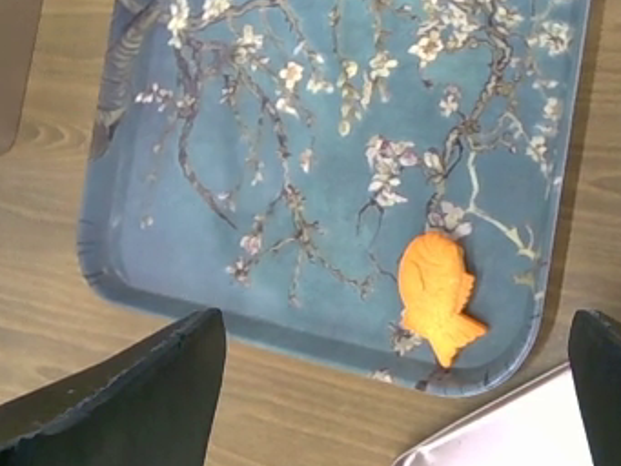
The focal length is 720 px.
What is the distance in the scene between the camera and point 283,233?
40.3cm

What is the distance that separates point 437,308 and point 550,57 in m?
0.13

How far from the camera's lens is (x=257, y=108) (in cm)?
41.8

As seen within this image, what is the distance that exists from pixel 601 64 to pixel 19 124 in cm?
42.5

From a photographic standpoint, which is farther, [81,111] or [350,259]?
[81,111]

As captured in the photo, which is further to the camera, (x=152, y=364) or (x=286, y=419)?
(x=286, y=419)

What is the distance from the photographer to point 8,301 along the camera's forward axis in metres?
0.55

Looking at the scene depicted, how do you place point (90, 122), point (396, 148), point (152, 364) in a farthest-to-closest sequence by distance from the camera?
point (90, 122), point (396, 148), point (152, 364)

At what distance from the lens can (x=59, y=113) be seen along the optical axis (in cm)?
53.0

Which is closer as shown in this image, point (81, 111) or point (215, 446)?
point (215, 446)

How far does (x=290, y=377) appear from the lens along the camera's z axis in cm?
40.1

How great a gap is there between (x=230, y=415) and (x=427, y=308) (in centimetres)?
15.1

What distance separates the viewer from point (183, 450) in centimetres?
12.6

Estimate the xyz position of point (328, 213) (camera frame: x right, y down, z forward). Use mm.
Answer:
(11, -10, 386)

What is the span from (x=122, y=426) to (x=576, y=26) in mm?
289

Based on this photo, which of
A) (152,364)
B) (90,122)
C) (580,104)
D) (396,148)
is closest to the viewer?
(152,364)

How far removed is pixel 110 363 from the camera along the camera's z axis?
0.11m

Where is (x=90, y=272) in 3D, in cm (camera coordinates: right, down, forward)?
(-13.9, 2.5, 47.4)

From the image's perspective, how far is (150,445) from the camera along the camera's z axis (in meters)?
0.11

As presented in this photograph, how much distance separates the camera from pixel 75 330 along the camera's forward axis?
503 mm

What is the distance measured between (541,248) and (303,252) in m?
0.14

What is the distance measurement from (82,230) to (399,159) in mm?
226

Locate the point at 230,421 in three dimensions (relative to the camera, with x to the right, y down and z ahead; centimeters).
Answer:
(-4.5, 10.9, 42.2)
